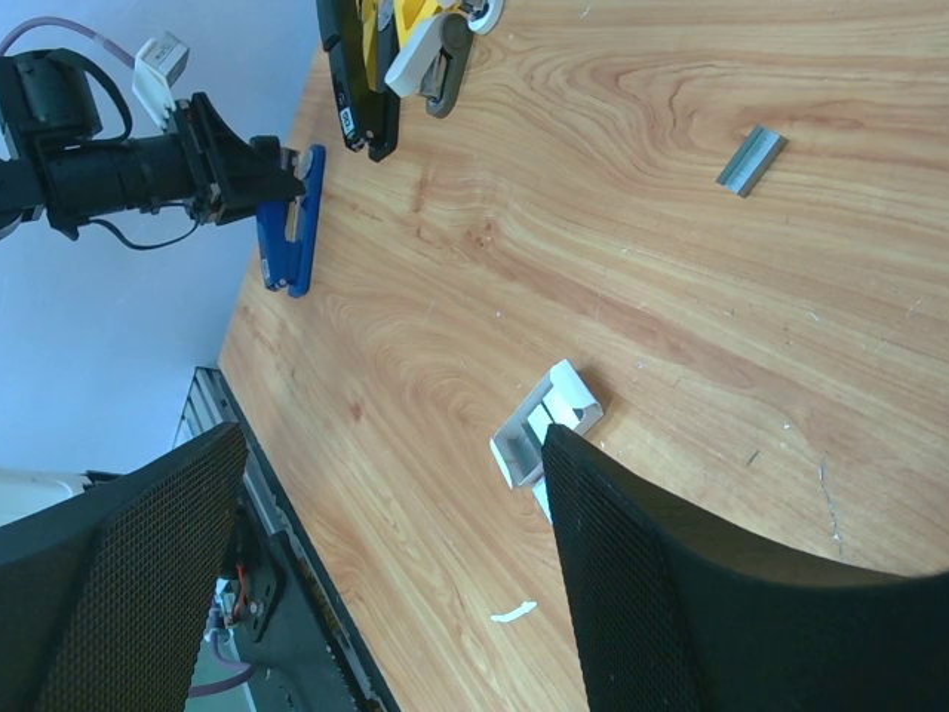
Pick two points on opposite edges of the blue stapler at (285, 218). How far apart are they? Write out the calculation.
Real size ≈ 5.8 cm
Edges: (257, 216), (318, 222)
Size in the image = √((318 − 257)² + (222 − 216)²) = 61 px
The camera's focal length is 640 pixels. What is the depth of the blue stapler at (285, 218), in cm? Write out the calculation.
Distance = focal length × real size / size in the image = 640 × 5.8 / 61 = 60.9 cm
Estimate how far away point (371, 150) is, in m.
0.521
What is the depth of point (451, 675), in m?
0.351
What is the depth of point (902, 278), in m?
0.208
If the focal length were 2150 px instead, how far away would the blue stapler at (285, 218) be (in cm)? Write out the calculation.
Distance = focal length × real size / size in the image = 2150 × 5.8 / 61 = 204.4 cm
